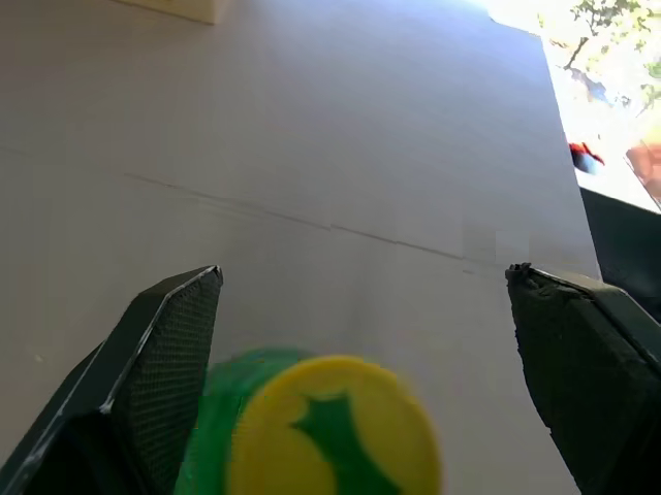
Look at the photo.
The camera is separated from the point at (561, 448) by 7.5 centimetres.
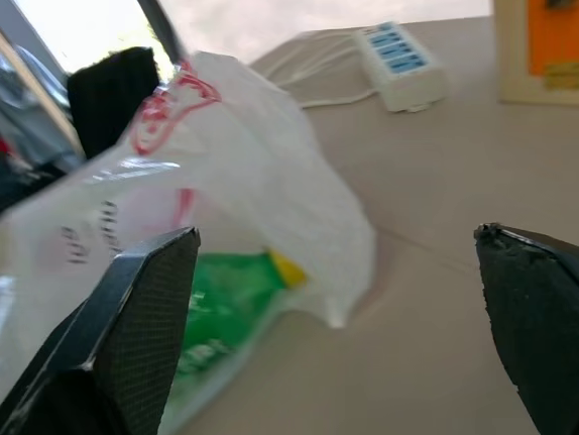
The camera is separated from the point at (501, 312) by 8.8 centimetres.
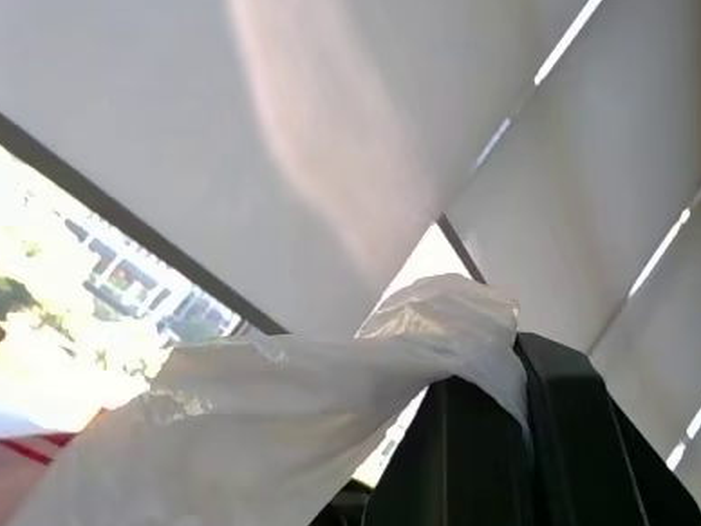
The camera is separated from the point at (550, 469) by 6.5 centimetres.
